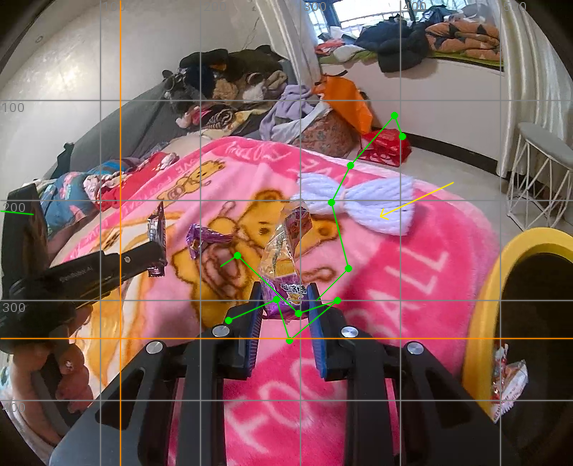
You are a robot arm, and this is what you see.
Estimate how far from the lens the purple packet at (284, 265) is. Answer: The depth is 11.9 centimeters.
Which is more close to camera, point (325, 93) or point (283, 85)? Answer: Should be point (325, 93).
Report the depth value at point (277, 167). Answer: It's about 35.9 centimeters away.
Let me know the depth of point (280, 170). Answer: It's roughly 35.0 centimeters from the lens.
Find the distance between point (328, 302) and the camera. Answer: Roughly 18.0 centimeters.
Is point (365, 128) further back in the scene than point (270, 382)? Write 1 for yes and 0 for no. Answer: 1
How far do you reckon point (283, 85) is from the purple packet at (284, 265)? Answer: My estimate is 178.6 centimeters.
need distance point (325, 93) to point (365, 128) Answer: It comes to 34.9 centimeters.
